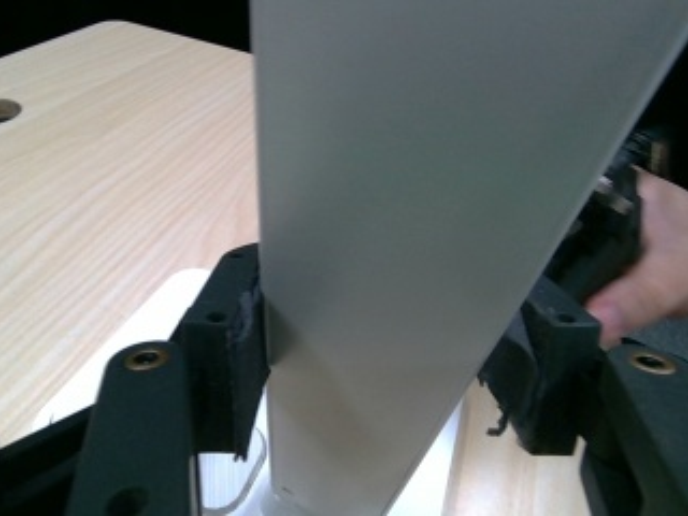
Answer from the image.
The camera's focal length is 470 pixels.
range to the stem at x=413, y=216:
2.7 inches
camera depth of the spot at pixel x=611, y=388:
2.7 inches
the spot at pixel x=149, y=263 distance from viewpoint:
11.1 inches
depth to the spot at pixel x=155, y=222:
12.2 inches
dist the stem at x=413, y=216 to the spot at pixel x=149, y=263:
9.9 inches
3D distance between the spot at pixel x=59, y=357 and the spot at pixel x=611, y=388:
9.6 inches
